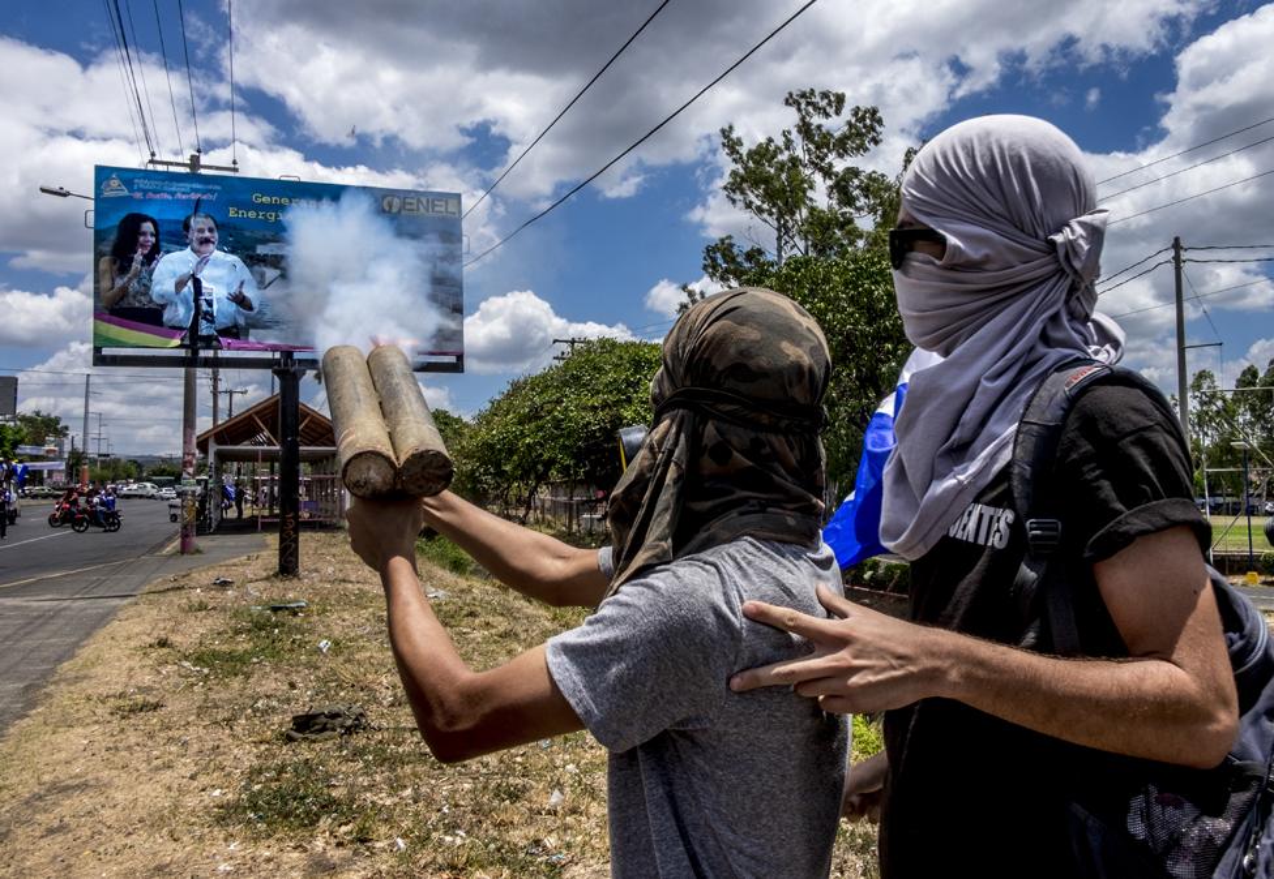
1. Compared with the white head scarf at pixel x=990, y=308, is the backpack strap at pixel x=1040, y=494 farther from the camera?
no
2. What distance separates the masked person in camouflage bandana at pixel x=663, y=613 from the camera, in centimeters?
119.9 centimeters.
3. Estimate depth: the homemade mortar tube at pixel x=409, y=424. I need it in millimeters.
Roughly 1714 millimeters from the viewpoint.
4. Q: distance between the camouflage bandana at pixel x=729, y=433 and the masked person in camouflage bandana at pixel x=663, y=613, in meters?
The distance is about 0.230 meters.
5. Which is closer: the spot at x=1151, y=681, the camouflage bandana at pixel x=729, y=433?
the spot at x=1151, y=681
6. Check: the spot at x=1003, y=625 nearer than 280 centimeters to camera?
yes
